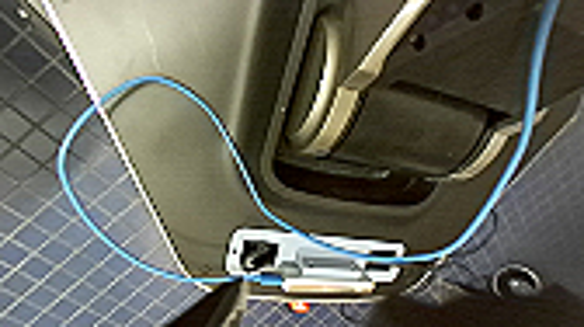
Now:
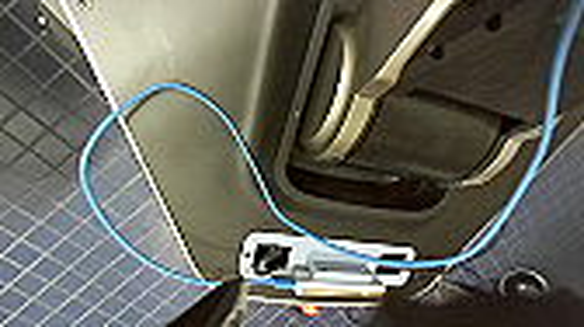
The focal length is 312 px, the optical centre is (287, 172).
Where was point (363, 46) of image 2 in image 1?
[347, 39]
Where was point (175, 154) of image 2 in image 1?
[159, 149]
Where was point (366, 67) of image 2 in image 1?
[349, 59]
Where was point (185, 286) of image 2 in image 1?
[176, 286]
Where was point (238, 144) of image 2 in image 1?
[224, 139]
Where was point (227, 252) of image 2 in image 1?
[213, 248]
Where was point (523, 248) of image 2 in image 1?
[515, 245]
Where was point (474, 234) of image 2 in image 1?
[463, 229]
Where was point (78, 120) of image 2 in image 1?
[65, 116]
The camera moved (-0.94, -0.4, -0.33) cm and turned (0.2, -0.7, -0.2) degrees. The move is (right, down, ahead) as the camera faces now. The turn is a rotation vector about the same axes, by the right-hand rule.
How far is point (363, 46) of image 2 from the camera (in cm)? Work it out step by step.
In image 1: (347, 39)
Lens distortion: small
Without the rotation = (347, 39) rotated by (-0.2, 0.7, 0.2) degrees = (351, 40)
Disparity in x = 351 - 363 = -12 px
Pixels from centre = 351 - 287 = 64 px
Depth = (focal length × move right - pixels from centre × move ahead) / disparity = (312 × (-0.94) - 64 × (-0.33)) / (-12) = (-293.28 - (-21.12)) / (-12) = -272.16 / (-12) = 22.7 cm
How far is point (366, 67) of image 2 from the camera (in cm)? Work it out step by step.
In image 1: (349, 59)
Lens distortion: small
Without the rotation = (349, 59) rotated by (-0.2, 0.7, 0.2) degrees = (353, 60)
Disparity in x = 353 - 366 = -13 px
Pixels from centre = 353 - 287 = 66 px
Depth = (focal length × move right - pixels from centre × move ahead) / disparity = (312 × (-0.94) - 66 × (-0.33)) / (-13) = (-293.28 - (-21.78)) / (-13) = -271.5 / (-13) = 20.9 cm
